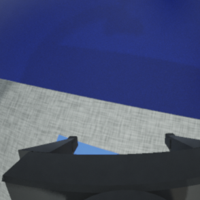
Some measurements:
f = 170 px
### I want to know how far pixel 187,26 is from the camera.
About 48.1 in from the camera.

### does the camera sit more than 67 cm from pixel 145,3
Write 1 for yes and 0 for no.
1

